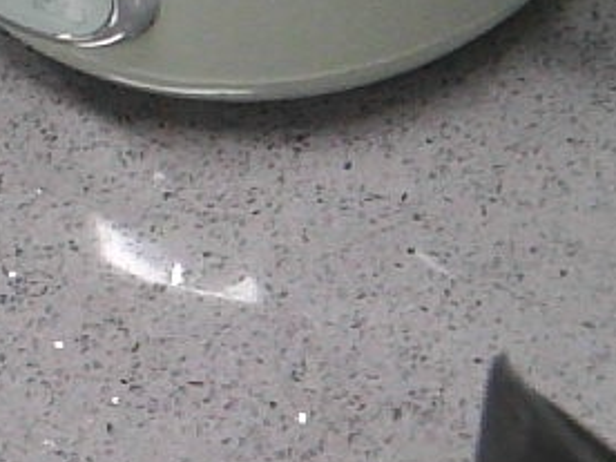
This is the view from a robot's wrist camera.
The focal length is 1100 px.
| the point at 416,72 minus the point at 523,445 depth (centimeters) | 26.3 |
| 3D dist the point at 523,445 to the point at 137,456 (centimeters) | 21.4 |
| camera depth of the point at 27,326 (centimeters) | 32.0 |
| the point at 68,94 observed depth (centimeters) | 36.0 |
| the point at 318,56 ↔ the point at 27,326 distance (centimeters) | 11.6 |
| straight-line distance the point at 416,72 to the point at 32,331 (centimeters) | 15.0 |
| the point at 32,331 observed depth (centimeters) | 32.0 |
| the point at 137,456 distance to camera (centimeters) | 30.3 |
